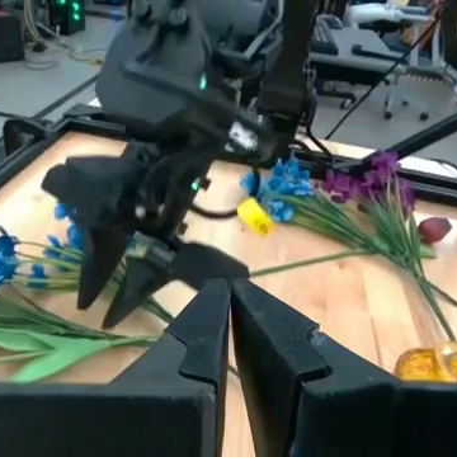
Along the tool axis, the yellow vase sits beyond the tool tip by 136 mm.
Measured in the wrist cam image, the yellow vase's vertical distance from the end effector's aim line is 123 mm down.
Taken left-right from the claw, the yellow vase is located 170 mm to the right.
